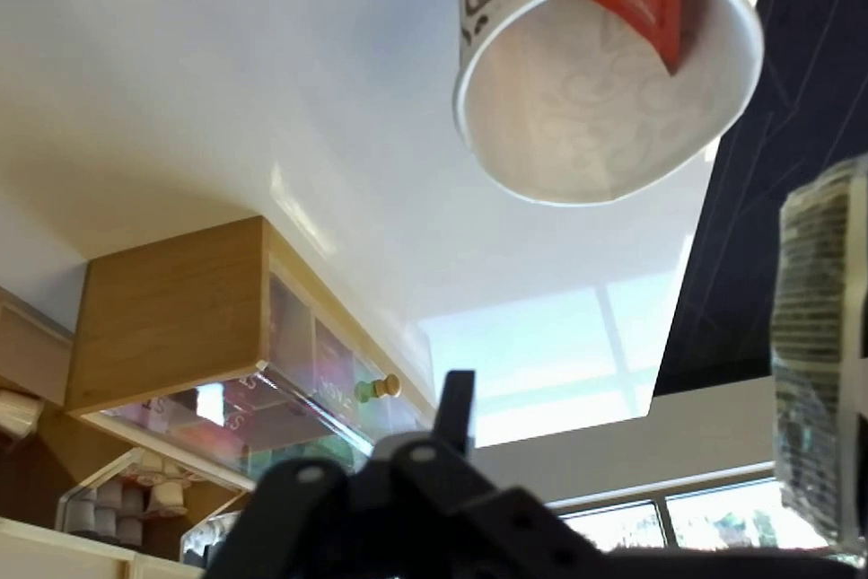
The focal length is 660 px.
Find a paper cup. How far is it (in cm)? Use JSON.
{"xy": [581, 122], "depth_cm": 23.5}
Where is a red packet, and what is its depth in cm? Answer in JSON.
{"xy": [664, 32], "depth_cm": 21.5}
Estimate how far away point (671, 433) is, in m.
2.857
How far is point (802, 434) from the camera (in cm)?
15.0
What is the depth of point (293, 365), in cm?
36.7
